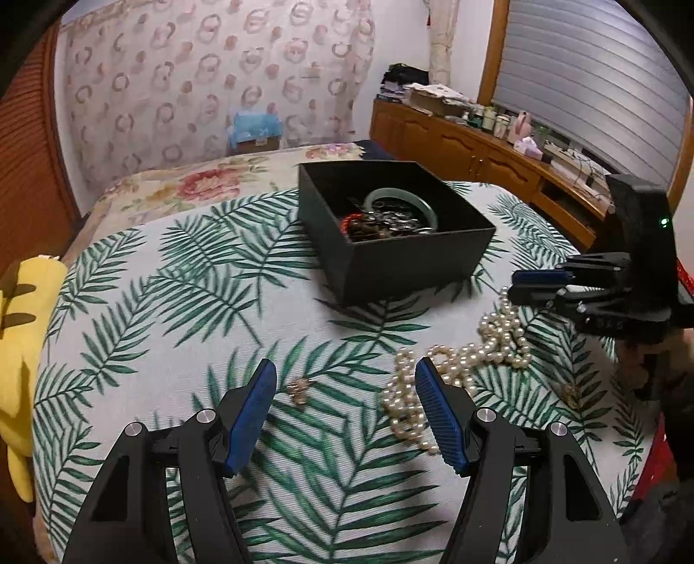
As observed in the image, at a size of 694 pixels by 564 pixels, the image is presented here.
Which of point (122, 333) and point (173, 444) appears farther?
point (122, 333)

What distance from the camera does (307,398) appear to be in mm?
141

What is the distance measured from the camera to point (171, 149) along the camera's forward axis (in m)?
1.38

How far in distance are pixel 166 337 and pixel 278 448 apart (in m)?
0.11

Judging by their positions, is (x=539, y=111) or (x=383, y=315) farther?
(x=539, y=111)

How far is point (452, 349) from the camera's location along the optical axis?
0.17 meters

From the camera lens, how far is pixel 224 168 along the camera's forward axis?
100.2 cm

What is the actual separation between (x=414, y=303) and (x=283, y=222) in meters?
0.15

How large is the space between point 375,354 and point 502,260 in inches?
7.48

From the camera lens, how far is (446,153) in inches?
55.67

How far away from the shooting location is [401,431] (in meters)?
0.13

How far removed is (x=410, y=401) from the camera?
14.0cm

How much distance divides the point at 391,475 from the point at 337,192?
0.24 metres

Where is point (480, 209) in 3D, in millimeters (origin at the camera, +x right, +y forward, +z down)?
(188, 329, -121)

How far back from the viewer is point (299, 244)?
0.754 ft

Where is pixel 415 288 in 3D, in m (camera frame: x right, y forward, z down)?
(0.053, 0.202, -0.005)
